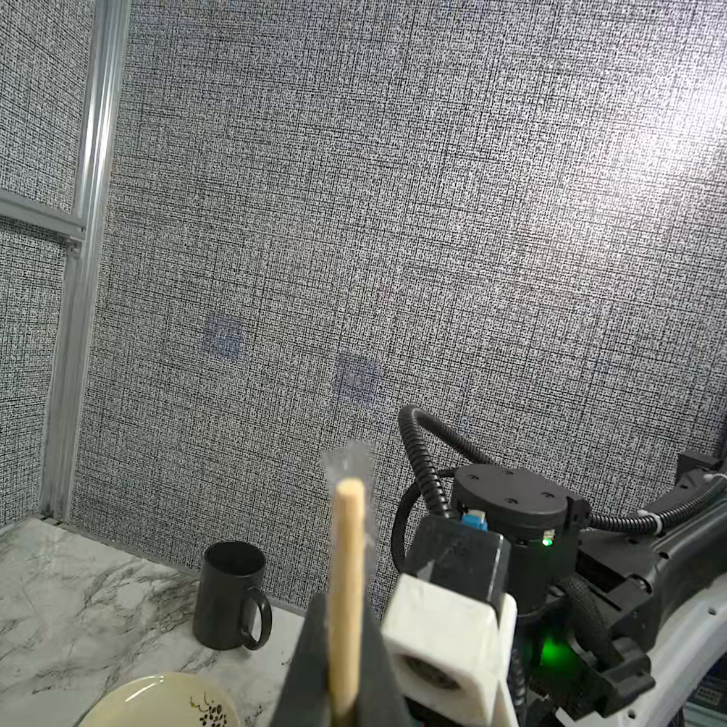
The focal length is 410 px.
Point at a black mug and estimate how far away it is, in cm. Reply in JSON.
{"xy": [220, 564], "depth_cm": 55.0}
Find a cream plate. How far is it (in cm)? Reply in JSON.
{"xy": [175, 706], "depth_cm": 41.4}
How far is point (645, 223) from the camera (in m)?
0.55
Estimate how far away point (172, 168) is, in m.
0.68
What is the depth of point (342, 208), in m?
0.63
